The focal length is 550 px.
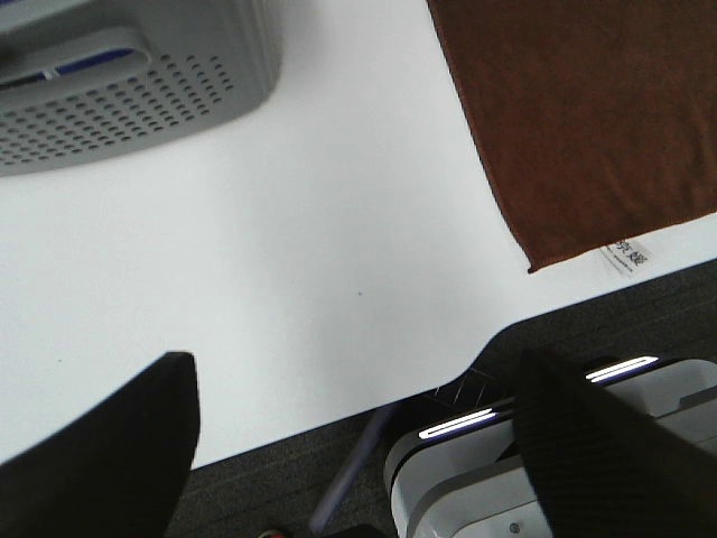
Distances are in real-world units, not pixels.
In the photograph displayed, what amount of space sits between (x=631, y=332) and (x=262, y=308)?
99.7cm

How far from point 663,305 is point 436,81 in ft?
3.167

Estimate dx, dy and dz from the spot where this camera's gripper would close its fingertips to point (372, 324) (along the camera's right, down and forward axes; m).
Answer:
(0.011, 0.023, 0.256)

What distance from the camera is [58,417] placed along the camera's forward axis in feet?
1.198

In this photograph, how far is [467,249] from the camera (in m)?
0.385

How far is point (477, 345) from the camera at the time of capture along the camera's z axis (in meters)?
0.378

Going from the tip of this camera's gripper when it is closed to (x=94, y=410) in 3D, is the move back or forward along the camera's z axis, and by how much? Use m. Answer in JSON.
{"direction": "back", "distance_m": 0.030}

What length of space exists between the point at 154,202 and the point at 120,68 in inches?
5.49

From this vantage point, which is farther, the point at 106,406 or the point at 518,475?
the point at 518,475

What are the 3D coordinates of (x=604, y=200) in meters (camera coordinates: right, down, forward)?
(0.174, -0.031, 0.390)

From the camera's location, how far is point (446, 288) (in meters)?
0.381

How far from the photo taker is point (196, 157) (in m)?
0.390

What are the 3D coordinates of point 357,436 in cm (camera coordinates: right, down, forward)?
(0.3, 37.8, 109.3)

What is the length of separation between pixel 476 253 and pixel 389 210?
68 millimetres

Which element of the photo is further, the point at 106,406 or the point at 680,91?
the point at 680,91

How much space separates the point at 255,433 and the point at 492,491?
0.302 metres

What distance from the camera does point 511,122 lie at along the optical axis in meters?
0.396

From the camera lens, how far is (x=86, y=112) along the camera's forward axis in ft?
0.988

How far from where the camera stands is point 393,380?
1.223 ft

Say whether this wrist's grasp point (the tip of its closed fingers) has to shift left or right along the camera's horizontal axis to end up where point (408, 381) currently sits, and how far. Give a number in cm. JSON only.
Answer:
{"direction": "right", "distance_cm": 3.5}

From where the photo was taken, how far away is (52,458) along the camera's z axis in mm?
77

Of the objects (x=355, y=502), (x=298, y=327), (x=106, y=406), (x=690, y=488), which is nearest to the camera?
(x=690, y=488)

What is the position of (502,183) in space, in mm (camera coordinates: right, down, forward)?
(103, -43, 390)

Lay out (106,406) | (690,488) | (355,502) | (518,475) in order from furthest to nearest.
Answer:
(355,502) → (518,475) → (106,406) → (690,488)

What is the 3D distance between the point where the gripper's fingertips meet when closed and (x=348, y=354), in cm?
25.7

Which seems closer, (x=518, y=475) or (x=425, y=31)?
(x=425, y=31)

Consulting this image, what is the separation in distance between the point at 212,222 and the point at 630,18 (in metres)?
0.336
